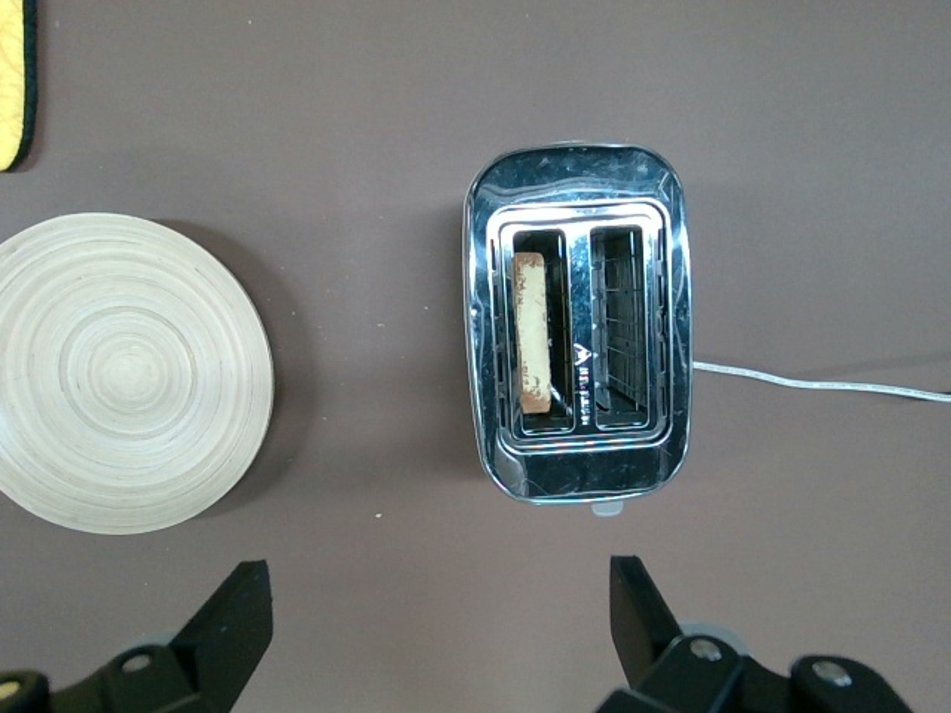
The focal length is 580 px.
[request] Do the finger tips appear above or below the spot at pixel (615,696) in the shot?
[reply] Above.
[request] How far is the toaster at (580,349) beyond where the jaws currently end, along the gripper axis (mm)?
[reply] 237 mm.
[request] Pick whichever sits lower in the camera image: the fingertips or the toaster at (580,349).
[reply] The fingertips.
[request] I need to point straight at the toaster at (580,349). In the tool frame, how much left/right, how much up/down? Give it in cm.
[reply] Right 8.2 cm and up 3.9 cm.
